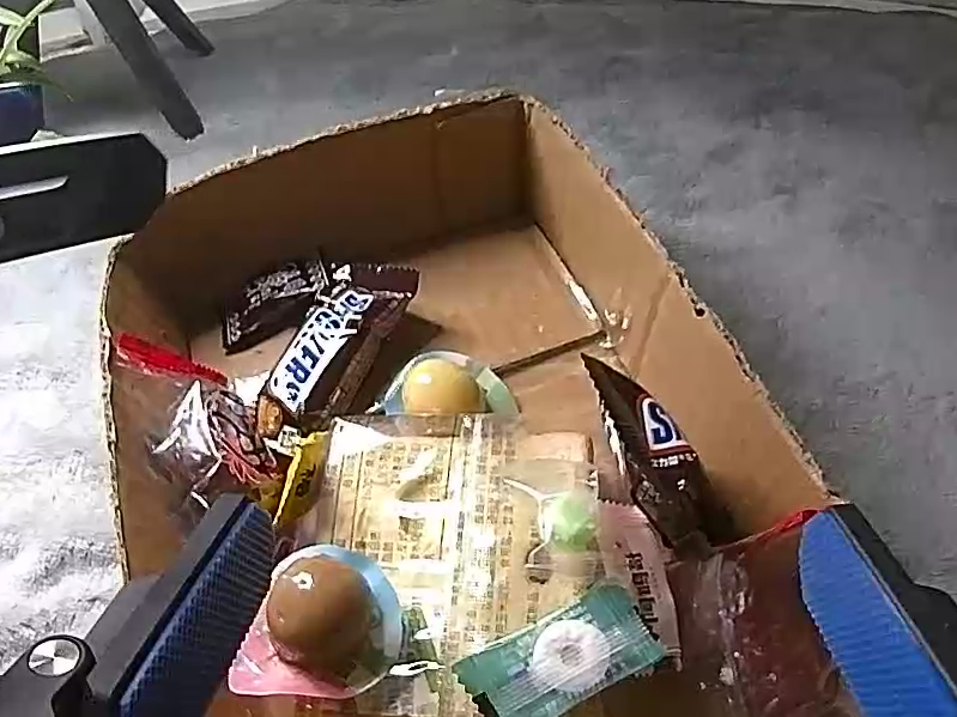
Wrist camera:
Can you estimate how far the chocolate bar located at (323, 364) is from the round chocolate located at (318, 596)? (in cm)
9.6 centimeters
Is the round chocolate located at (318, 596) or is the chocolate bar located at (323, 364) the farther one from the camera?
the chocolate bar
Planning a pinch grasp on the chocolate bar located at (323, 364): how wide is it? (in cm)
2.9 centimeters
